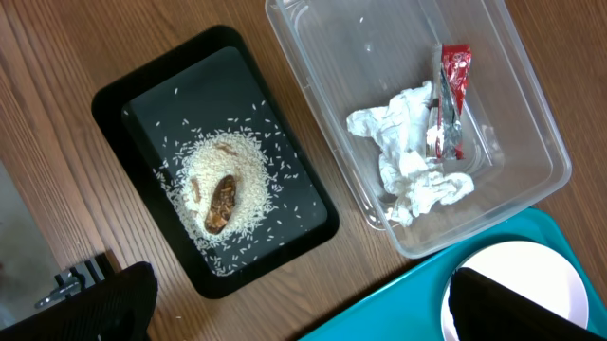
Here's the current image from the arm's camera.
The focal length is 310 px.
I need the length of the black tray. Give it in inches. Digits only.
11.1
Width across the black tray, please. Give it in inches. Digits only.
7.5
